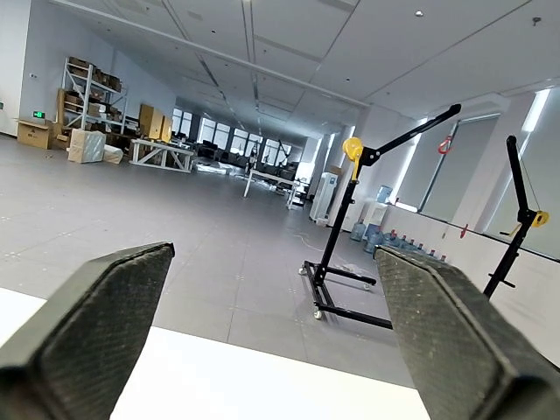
The 3D distance between the spot at x=158, y=256 and the spot at x=119, y=297 comes to 1 in.
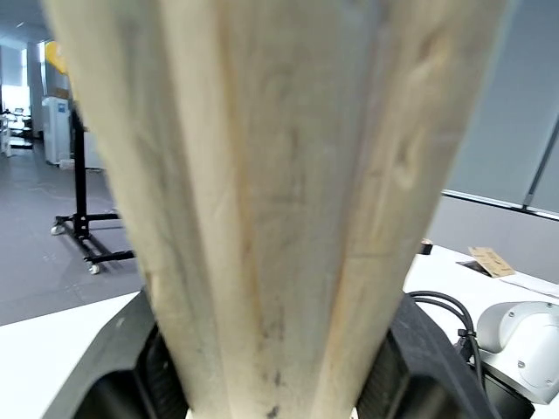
The 3D distance between the spot at x=103, y=81 and the spot at x=230, y=304 comes to 2 in.
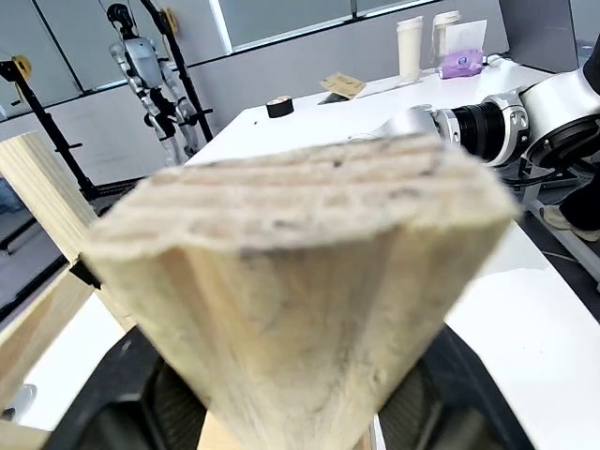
The 3D distance between the spot at x=533, y=247 and the spot at x=191, y=305 comes to 16 in.
